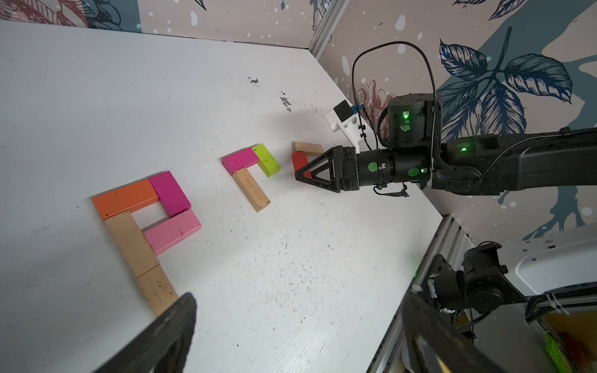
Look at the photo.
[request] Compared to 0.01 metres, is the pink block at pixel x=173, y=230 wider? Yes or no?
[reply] yes
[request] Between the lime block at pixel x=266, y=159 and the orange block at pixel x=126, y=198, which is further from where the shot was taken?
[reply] the lime block
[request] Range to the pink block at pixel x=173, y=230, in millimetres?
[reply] 268 millimetres
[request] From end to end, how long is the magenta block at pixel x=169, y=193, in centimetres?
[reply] 6.2 centimetres
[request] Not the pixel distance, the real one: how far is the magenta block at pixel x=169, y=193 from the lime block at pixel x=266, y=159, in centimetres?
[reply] 17.1 centimetres
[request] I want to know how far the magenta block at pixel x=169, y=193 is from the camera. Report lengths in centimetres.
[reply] 28.8 centimetres
